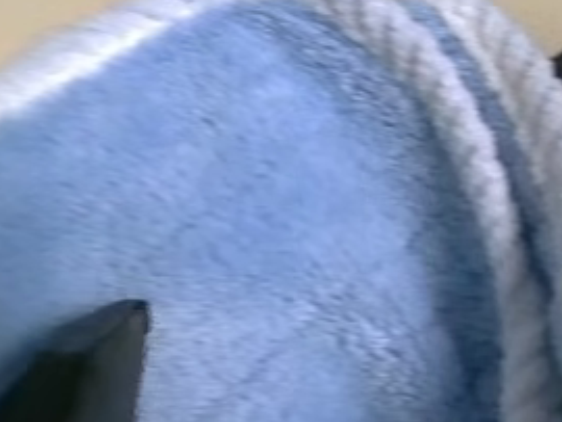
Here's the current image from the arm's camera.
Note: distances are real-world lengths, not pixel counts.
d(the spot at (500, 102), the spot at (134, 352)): 7 centimeters.
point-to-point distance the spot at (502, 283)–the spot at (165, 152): 6 centimeters.
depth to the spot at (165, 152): 14 centimeters.
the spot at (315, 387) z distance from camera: 14 centimeters.
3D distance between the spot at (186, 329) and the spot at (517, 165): 6 centimeters.
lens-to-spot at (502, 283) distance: 14 centimeters.
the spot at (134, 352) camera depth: 12 centimeters.
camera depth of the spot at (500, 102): 14 centimeters.
